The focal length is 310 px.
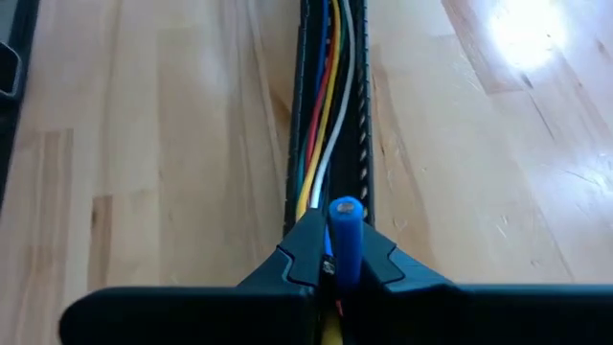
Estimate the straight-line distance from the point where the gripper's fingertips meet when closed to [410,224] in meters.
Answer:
0.124

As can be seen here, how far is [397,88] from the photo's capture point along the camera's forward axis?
0.855 ft

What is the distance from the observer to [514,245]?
214 millimetres

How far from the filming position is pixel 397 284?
5.8 cm

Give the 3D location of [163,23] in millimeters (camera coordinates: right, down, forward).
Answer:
(-126, -133, 272)

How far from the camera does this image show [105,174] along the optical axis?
21.5cm

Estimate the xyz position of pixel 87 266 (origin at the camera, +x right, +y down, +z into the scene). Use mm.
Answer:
(-135, 58, 191)

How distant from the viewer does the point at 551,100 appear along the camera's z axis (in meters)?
0.268

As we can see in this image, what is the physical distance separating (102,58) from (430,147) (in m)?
0.274

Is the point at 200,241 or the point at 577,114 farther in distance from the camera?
the point at 577,114

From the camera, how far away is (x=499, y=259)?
210 mm

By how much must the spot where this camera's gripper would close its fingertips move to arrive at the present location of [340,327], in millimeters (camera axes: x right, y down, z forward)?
(-1, 22, -28)

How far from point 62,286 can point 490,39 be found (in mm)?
392

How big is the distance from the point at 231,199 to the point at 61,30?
216mm

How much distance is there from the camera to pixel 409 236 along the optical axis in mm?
212

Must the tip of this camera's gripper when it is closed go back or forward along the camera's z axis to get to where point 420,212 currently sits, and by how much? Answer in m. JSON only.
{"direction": "forward", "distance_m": 0.110}

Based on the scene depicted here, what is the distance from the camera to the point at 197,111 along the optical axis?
0.239 metres

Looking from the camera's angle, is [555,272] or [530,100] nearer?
[555,272]

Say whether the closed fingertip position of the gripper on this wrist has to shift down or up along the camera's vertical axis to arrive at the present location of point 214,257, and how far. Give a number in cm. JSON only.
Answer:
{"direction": "down", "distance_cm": 3.5}

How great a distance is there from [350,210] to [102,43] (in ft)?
0.933

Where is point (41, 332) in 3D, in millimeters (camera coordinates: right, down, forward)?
(-151, 91, 176)

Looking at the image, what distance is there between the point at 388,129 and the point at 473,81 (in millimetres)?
97

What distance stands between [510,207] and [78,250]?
297 millimetres

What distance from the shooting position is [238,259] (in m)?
0.199
